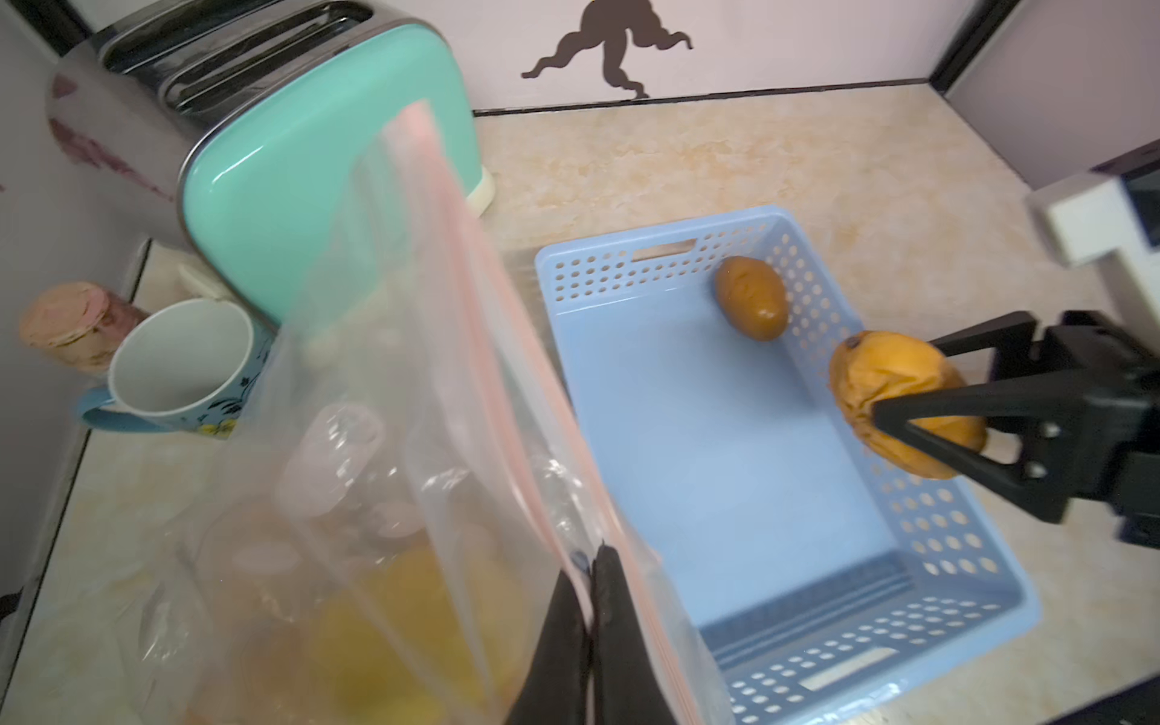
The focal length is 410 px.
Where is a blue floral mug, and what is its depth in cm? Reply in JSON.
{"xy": [187, 364], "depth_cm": 28.2}
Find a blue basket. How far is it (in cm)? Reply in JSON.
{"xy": [843, 570], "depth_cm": 32.8}
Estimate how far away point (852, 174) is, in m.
0.551
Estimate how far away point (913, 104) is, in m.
0.641
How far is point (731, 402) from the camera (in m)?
0.386
